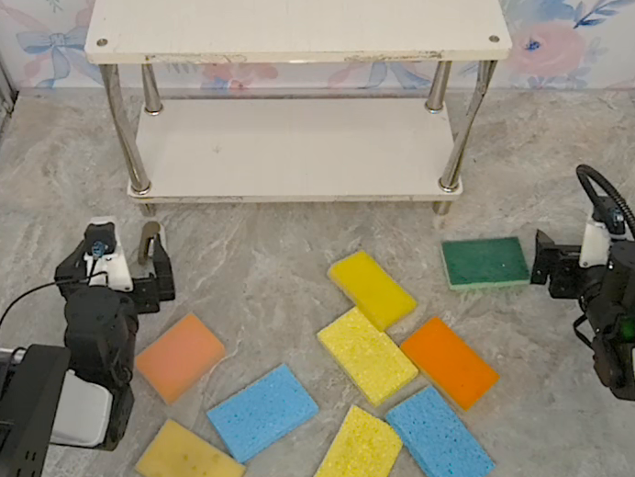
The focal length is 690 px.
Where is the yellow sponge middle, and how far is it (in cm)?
(373, 359), 90.7 cm
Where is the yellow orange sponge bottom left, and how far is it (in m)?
(201, 475), 0.813 m
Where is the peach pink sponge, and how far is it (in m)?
(176, 363), 0.903 m
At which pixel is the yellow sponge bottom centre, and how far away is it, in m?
(357, 466), 0.822 m
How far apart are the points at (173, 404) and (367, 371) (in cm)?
25.4
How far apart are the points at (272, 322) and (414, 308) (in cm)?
20.1
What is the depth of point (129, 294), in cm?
82.0
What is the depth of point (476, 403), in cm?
87.4
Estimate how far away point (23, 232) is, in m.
1.051
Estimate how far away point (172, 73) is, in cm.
123.1
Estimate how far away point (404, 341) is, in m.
0.921
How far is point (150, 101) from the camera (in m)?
1.096
